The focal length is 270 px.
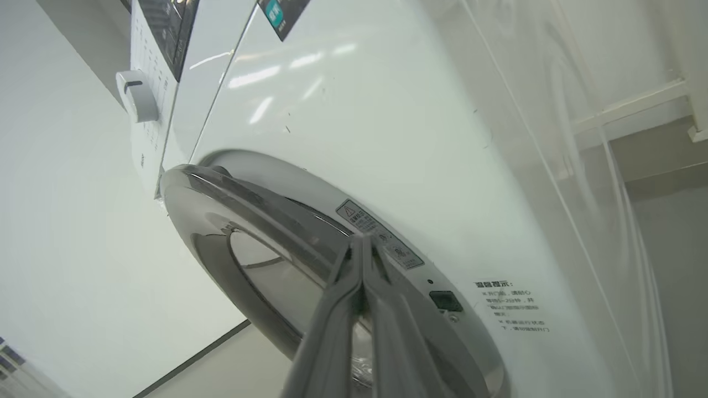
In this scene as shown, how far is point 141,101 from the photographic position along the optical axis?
0.255m
